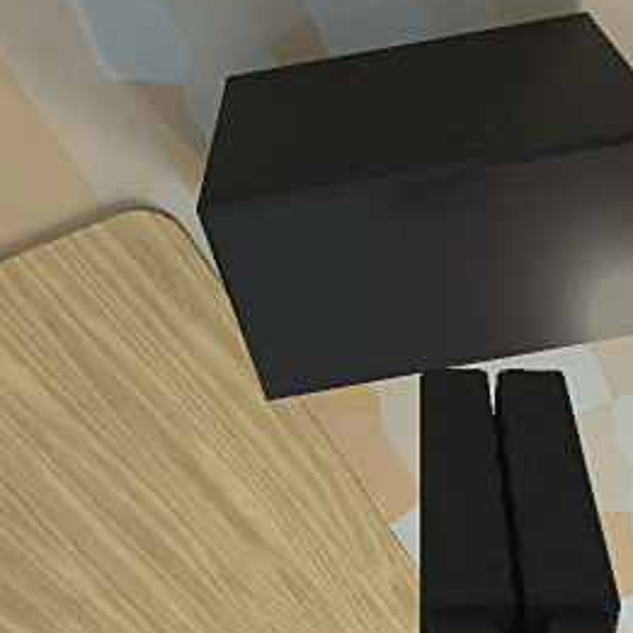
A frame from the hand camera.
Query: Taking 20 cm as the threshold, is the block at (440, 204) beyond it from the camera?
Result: No.
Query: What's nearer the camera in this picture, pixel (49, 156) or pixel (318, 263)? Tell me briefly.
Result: Pixel (318, 263) is the nearer one.
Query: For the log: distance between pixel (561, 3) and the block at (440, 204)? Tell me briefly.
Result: Somewhere around 6.6 cm.
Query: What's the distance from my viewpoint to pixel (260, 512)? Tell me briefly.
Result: About 26.4 cm from the camera.
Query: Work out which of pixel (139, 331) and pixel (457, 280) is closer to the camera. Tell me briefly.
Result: Pretty sure it's pixel (457, 280).
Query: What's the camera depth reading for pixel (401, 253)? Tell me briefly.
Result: The camera is 13.6 cm from pixel (401, 253).
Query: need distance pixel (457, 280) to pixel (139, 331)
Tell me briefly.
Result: ~10.4 cm
